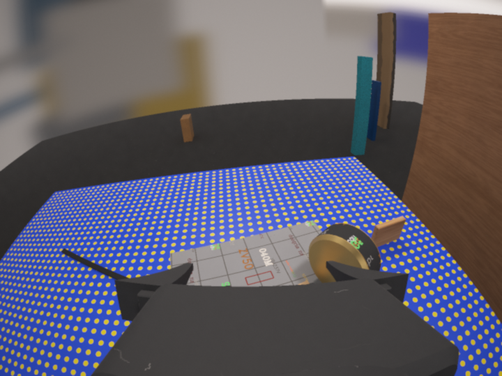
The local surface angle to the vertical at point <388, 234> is 0°.
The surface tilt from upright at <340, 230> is 73°.
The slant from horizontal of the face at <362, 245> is 24°.
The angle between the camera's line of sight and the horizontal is 31°.
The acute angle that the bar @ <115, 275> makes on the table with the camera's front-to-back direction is 72°.
